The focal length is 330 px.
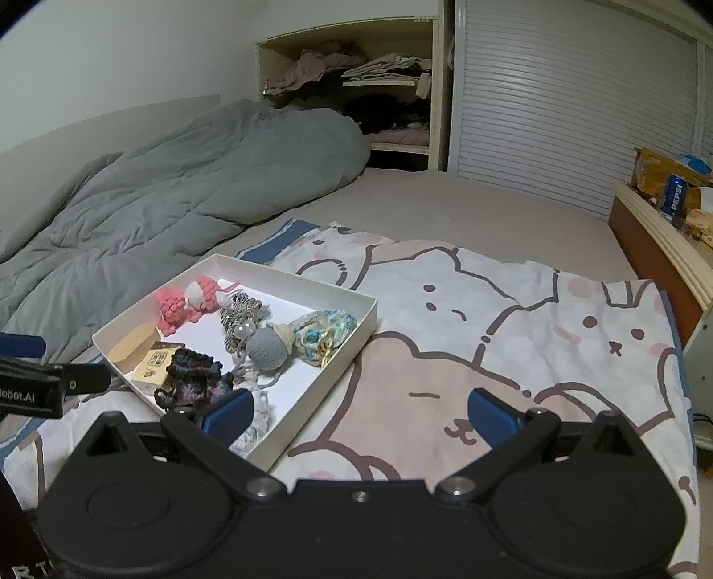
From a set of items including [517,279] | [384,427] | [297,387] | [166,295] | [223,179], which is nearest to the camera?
[384,427]

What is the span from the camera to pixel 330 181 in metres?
0.969

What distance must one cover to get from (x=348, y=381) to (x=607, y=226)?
0.935 meters

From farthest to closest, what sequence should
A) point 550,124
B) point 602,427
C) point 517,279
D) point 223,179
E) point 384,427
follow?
1. point 550,124
2. point 223,179
3. point 517,279
4. point 384,427
5. point 602,427

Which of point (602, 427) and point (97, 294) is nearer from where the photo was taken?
point (602, 427)

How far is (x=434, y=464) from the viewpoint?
0.916 feet

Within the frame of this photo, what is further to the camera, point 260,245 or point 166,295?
point 260,245

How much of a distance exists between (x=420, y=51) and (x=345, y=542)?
155.7 cm

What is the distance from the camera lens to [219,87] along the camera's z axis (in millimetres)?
1042

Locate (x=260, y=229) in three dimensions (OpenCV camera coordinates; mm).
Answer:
(-252, -194, 765)

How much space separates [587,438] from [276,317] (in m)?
0.443

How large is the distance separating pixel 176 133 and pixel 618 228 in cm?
134.8

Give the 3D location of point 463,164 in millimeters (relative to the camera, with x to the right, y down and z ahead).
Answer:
(359, -527, 1087)

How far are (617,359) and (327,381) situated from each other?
0.392 m

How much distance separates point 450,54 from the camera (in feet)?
2.878

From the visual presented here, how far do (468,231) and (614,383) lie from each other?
0.491m

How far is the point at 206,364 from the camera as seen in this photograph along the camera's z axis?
12.91 inches

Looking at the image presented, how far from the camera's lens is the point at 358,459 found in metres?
0.287

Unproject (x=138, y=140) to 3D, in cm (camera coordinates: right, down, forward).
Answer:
(-76.4, -57.4, 82.2)

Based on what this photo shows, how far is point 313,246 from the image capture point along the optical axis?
0.630 metres

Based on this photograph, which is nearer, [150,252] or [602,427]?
[602,427]

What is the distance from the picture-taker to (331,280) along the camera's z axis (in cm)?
55.2

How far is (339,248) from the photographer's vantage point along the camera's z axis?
2.074 feet
